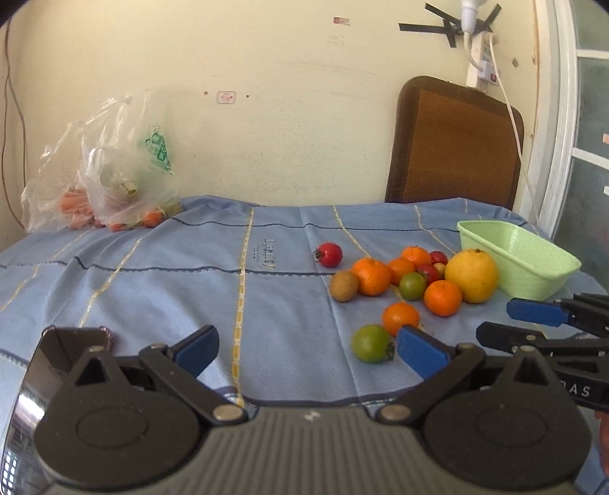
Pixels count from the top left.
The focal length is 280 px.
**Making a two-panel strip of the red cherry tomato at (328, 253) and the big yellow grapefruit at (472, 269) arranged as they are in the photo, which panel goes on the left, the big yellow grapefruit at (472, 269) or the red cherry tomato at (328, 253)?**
the red cherry tomato

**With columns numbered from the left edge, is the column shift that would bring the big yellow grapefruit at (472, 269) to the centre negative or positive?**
negative

